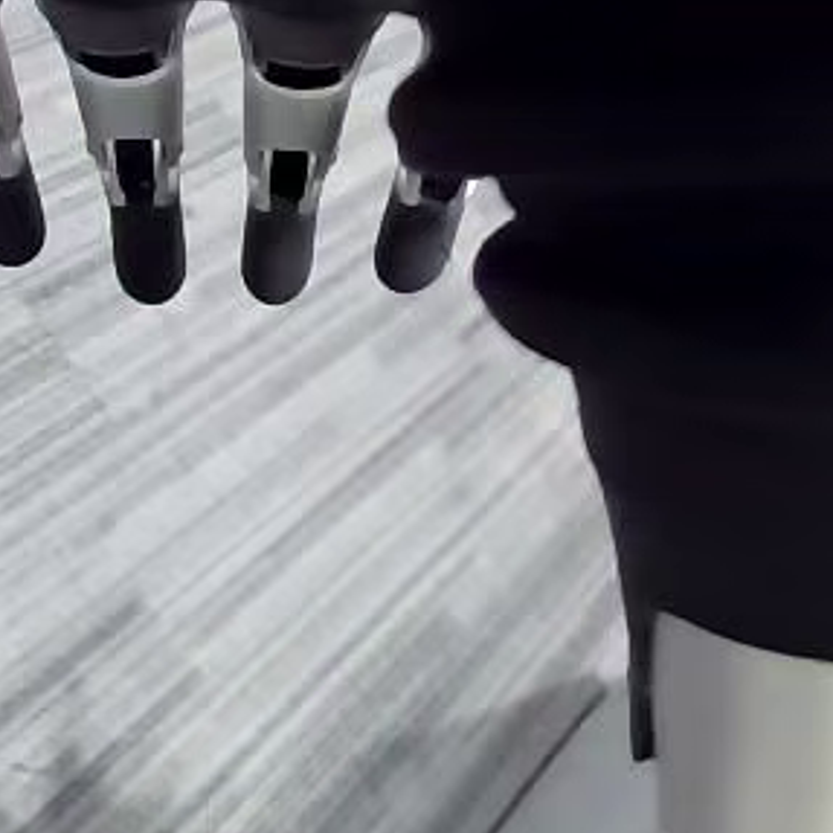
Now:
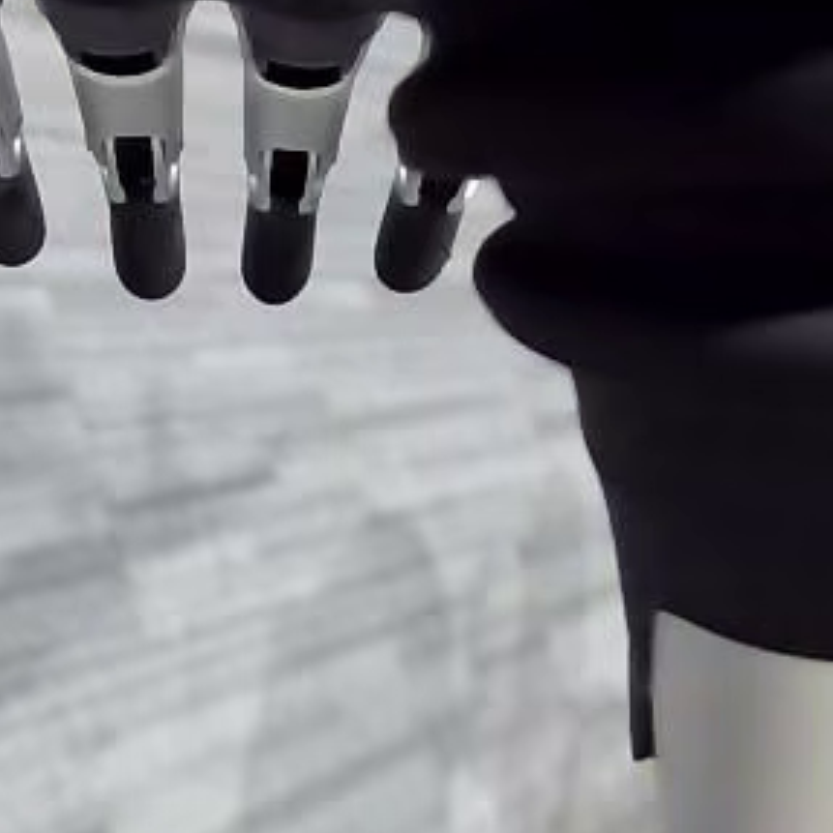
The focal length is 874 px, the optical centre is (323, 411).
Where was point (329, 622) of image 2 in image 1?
[294, 375]
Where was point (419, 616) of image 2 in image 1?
[382, 345]
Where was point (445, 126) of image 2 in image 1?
on the gripper
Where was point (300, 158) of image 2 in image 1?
on the gripper
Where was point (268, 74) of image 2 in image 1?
on the gripper
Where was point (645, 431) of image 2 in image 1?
on the gripper
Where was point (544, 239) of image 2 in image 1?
on the gripper
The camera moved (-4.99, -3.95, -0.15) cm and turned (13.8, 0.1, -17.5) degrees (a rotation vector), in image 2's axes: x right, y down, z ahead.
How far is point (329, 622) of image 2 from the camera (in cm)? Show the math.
In image 1: (294, 375)
Lens distortion: small
Without the rotation = (294, 375) rotated by (-13.8, -0.1, 17.5) degrees = (272, 577)
Disparity in x = 272 - 329 = -57 px
Pixels from centre = 272 - 323 = -51 px
Depth = (focal length * move right - pixels from centre * move ahead) / disparity = (874 * (-4.99) - (-51) * (-0.15)) / (-57) = (-4361.26 - 7.65) / (-57) = -4368.91 / (-57) = 76.6 cm
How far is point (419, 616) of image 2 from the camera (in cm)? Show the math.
In image 1: (382, 345)
Lens distortion: small
Without the rotation = (382, 345) rotated by (-13.8, -0.1, 17.5) degrees = (366, 575)
Disparity in x = 366 - 419 = -53 px
Pixels from centre = 366 - 323 = 43 px
Depth = (focal length * move right - pixels from centre * move ahead) / disparity = (874 * (-4.99) - 43 * (-0.15)) / (-53) = (-4361.26 - (-6.45)) / (-53) = -4354.81 / (-53) = 82.2 cm
